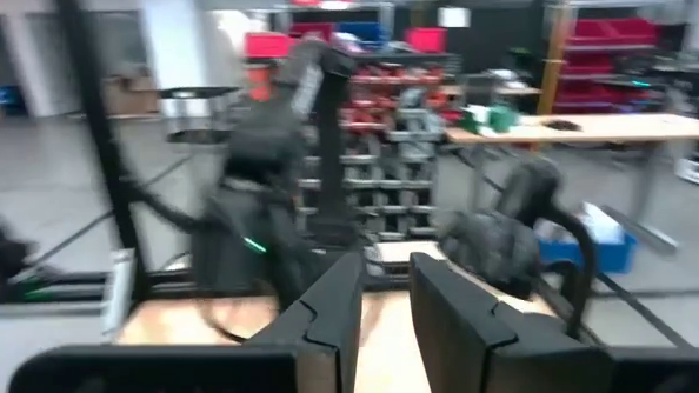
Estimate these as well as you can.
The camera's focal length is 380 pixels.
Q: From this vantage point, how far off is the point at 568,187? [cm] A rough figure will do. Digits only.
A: 333
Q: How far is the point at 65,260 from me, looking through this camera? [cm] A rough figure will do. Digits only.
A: 242
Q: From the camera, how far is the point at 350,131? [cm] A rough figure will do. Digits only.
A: 225
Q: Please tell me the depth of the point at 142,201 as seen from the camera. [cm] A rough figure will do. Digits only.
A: 62
